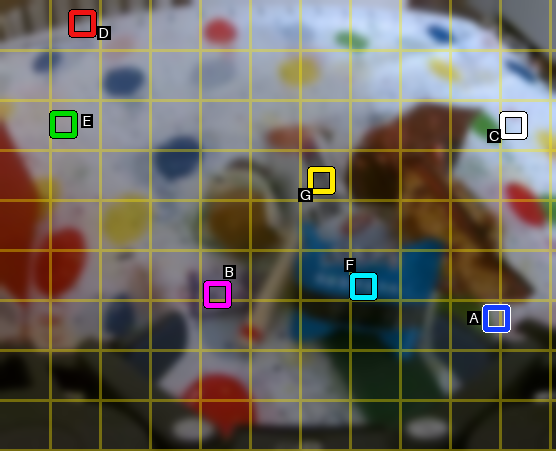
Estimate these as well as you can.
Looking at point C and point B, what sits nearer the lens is point B.
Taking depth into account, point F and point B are eighty-seven millimetres apart.
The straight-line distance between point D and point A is five hundred forty-one millimetres.
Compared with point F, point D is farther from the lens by two hundred twenty-two millimetres.
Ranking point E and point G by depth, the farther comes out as point E.
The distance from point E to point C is four hundred forty-seven millimetres.
